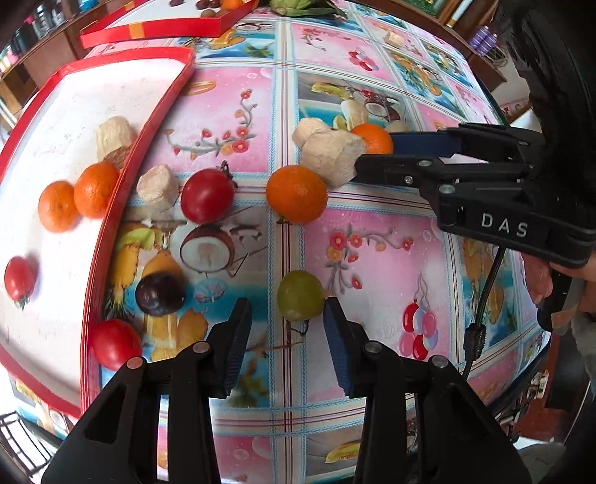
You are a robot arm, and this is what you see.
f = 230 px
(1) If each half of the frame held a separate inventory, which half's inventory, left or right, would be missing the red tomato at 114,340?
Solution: Right
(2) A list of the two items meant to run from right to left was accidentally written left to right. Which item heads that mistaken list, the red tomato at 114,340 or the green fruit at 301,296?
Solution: The red tomato
